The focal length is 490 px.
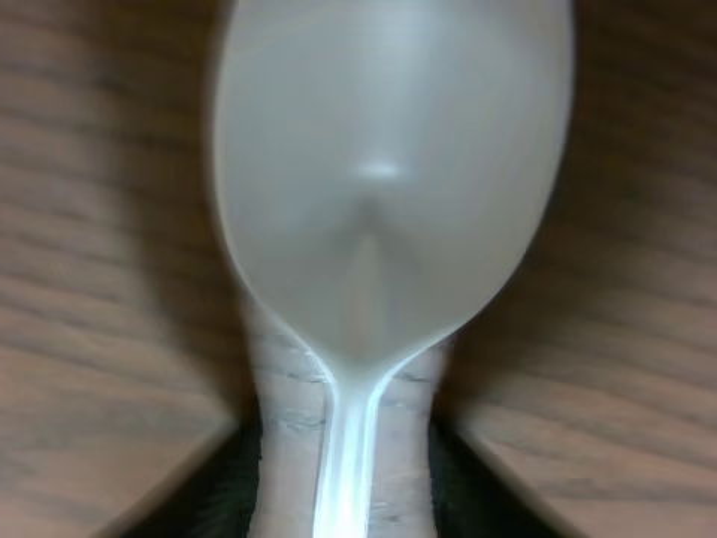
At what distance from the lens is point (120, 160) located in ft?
0.21

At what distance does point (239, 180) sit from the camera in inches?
2.59

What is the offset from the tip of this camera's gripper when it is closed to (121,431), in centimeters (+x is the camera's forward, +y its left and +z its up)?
(0.1, 4.3, 0.1)

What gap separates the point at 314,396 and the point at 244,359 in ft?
0.05

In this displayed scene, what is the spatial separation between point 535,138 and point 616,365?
46 millimetres

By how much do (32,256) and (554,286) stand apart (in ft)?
0.27

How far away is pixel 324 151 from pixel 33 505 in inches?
4.51

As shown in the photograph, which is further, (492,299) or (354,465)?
(354,465)

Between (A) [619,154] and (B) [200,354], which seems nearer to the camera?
(A) [619,154]

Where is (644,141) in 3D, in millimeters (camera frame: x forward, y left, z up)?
(64, -37, 16)

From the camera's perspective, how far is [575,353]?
3.32 inches

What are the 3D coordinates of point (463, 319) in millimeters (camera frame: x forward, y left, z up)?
(80, -17, -8)

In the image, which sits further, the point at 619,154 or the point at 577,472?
the point at 577,472

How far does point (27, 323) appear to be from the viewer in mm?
81

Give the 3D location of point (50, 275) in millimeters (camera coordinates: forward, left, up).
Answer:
(75, 49, -1)

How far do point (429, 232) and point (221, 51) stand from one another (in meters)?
0.04

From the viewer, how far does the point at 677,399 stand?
0.09 meters

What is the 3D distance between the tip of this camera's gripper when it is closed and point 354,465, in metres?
0.01

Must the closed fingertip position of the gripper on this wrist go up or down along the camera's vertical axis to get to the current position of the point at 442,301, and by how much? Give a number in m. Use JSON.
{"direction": "up", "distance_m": 0.029}

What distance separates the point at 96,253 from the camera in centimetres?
7.3

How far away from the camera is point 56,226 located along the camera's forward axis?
0.229 ft

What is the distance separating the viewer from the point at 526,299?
0.08 metres

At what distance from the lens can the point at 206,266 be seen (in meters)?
0.07

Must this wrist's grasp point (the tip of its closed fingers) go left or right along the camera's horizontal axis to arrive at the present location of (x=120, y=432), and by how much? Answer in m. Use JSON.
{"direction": "left", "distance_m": 0.044}

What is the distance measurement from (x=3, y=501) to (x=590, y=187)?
0.14 meters
